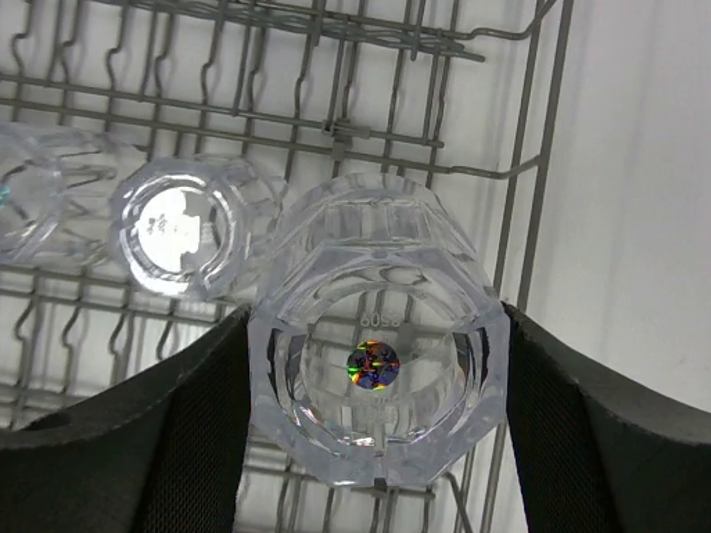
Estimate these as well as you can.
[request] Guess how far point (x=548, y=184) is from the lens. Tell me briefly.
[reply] The camera is 32.9 centimeters from point (x=548, y=184).
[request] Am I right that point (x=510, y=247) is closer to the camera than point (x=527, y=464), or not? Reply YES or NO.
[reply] NO
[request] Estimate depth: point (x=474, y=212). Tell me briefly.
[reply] Depth: 33.2 centimeters.
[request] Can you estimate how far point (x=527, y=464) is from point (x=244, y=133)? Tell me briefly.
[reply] About 27.3 centimeters.
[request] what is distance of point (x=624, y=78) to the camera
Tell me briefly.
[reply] Maybe 32.4 centimeters.
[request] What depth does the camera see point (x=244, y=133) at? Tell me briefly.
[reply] It's about 33.5 centimeters away.
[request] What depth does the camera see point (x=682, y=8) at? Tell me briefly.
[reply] Around 32.0 centimeters.
